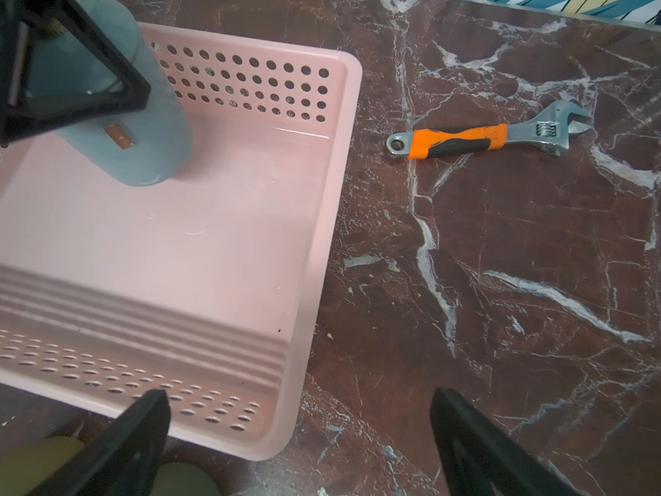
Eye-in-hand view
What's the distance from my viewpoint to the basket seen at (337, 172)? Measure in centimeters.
18.4
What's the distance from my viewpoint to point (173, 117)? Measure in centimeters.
19.1
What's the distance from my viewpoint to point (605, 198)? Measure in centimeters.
29.5
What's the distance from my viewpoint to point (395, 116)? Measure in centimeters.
30.6
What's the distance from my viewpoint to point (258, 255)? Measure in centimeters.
24.6
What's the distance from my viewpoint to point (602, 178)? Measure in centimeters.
30.2
